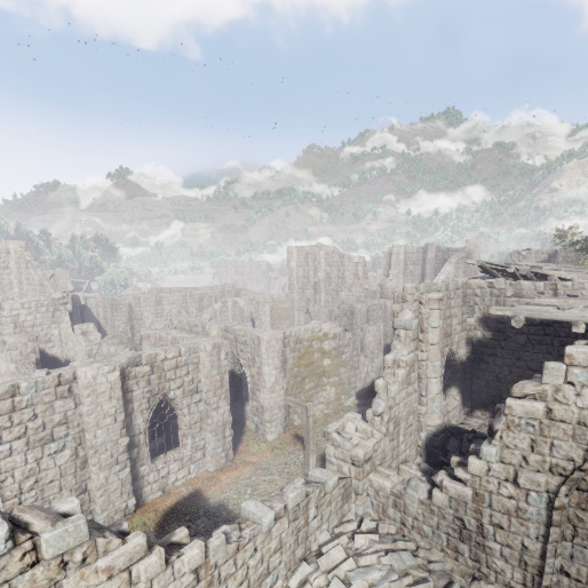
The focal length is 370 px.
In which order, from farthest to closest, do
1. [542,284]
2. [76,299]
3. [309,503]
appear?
[76,299] > [542,284] > [309,503]

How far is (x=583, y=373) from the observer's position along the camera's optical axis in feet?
22.5

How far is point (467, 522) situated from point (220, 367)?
1233 cm

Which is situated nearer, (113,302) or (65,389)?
(65,389)

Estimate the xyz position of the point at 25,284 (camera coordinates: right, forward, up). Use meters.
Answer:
(-23.85, 35.01, 0.65)

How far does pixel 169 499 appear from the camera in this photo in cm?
1571

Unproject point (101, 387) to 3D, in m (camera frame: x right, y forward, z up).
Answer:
(-7.06, 13.93, -3.52)

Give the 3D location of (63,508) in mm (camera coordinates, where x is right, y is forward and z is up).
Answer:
(-3469, 5620, -3274)

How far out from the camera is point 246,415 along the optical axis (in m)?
22.5

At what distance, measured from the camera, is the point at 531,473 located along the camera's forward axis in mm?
7488

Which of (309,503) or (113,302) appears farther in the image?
(113,302)

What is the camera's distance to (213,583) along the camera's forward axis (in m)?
7.06

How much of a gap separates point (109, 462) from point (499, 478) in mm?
13540

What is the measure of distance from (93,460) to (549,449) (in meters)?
14.7

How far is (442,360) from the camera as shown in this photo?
50.7 ft

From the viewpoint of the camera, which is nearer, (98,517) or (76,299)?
(98,517)

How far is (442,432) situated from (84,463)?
13.7 m

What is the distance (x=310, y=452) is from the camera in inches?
493

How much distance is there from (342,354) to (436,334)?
11.8m

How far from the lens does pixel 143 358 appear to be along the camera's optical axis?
15.4m

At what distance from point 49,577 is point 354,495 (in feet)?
26.3

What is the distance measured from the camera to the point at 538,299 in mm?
13518

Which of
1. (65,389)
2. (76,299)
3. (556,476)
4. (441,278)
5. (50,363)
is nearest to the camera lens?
(556,476)
